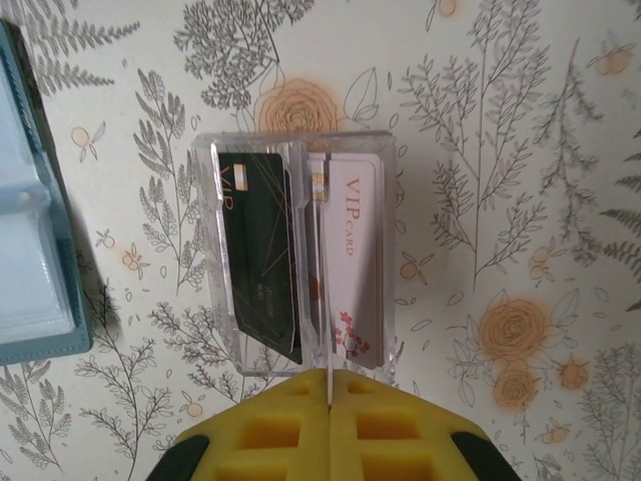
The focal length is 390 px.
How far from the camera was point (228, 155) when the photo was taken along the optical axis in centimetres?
16.8

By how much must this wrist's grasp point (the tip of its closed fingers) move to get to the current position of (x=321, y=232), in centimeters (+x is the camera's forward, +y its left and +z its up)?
(6.8, 0.2, 3.9)

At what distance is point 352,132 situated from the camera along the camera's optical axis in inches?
7.49

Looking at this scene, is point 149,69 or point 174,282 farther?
point 174,282

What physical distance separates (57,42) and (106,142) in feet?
0.152

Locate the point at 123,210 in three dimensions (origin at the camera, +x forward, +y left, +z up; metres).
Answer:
(0.195, 0.100, 0.015)

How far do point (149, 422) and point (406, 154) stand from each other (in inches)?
8.29

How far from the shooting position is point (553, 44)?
0.629 ft

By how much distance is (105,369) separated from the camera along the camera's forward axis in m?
0.217

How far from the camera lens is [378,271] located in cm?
15.0

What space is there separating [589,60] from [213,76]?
0.187 metres

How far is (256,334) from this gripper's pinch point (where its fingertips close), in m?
0.097

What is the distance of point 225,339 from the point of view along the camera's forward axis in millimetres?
216

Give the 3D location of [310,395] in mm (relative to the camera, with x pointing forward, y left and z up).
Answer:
(78, 2, -31)

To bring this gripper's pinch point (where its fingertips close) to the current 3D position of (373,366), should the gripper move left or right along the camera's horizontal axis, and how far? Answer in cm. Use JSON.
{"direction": "right", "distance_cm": 1.9}

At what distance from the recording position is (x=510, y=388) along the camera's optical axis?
0.799 feet

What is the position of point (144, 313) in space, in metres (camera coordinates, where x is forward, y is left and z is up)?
(0.210, 0.097, -0.039)

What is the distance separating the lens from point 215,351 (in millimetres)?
220

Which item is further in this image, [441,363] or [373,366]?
[441,363]

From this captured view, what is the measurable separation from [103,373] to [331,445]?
20.5 cm

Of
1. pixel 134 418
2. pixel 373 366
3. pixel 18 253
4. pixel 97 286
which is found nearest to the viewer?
pixel 373 366

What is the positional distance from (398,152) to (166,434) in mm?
210

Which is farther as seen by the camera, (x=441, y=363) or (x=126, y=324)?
(x=441, y=363)

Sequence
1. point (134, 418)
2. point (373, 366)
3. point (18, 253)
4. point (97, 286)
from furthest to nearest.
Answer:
point (134, 418) > point (97, 286) > point (18, 253) > point (373, 366)

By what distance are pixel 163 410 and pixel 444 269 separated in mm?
181

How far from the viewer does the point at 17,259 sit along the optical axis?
0.602 feet

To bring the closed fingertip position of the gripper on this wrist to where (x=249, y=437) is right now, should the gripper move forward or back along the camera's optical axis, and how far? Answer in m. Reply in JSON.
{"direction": "back", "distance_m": 0.024}
